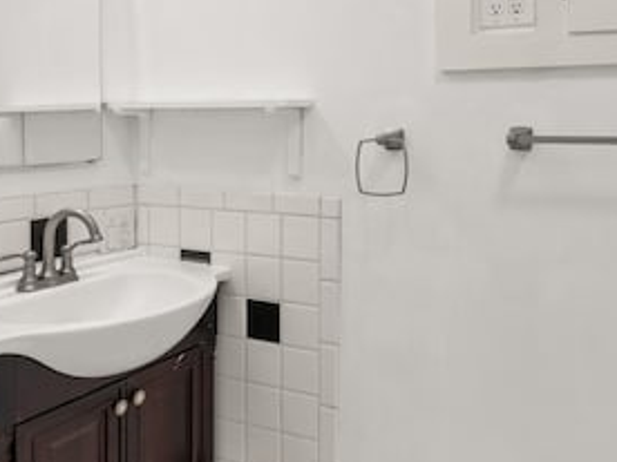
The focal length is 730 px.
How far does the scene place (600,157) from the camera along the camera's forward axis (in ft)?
4.94

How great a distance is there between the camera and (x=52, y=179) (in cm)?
203

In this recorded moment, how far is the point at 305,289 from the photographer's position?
1943mm

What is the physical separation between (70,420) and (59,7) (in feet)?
3.44

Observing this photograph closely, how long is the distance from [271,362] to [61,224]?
2.15 feet

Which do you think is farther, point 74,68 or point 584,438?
point 74,68

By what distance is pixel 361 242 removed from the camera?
1.86 metres

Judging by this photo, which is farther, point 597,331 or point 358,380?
point 358,380

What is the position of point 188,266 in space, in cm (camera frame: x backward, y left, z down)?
(-210, 32, 9)

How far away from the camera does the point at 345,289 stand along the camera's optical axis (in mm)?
1896

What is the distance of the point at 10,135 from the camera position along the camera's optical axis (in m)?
1.90

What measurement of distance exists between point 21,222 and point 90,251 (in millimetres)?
248

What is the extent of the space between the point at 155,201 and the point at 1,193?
17.3 inches

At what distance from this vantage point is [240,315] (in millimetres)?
2061

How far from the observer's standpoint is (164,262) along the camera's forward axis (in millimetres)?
2160

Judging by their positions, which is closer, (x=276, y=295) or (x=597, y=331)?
(x=597, y=331)

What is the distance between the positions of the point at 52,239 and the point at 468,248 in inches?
40.4

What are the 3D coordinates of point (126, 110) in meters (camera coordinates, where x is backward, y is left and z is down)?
(-2.10, 0.50, -0.35)

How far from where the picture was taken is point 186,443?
202 cm

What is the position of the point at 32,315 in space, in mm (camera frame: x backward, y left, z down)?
(-1818, 626, 185)

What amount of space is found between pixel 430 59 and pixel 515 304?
60 cm
